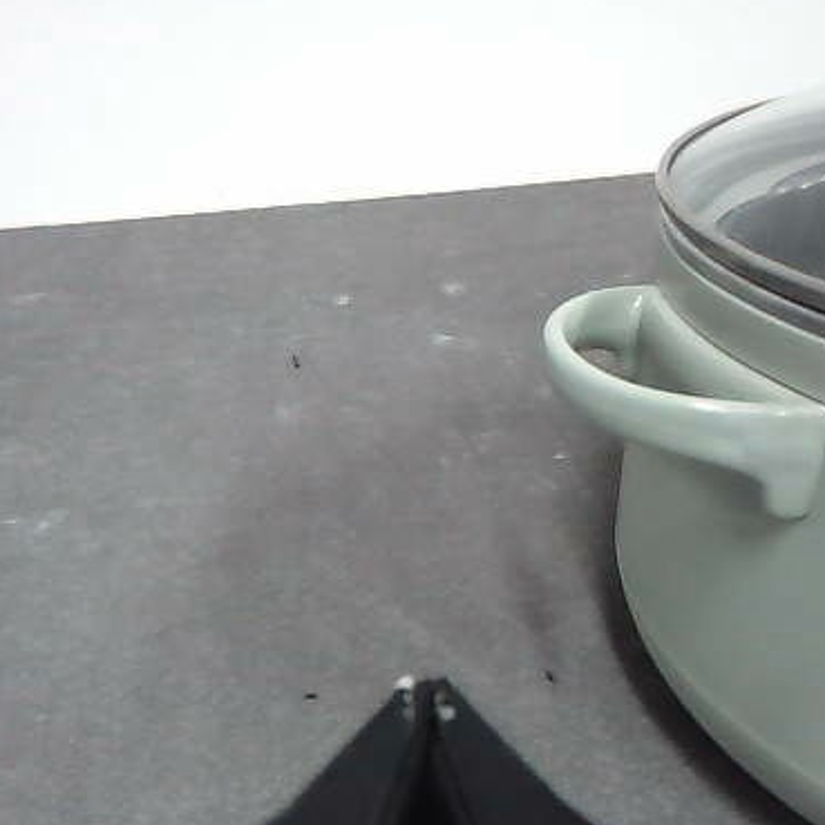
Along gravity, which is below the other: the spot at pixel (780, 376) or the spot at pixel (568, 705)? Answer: the spot at pixel (568, 705)
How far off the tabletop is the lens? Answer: 0.215m
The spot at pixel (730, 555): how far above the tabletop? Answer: 0.078m
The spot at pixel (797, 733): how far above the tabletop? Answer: 0.044m
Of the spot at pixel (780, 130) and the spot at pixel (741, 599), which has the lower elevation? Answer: the spot at pixel (741, 599)
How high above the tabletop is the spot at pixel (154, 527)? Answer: 0.000m
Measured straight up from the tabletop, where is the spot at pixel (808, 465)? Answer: 0.111m
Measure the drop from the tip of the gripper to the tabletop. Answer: 0.120m
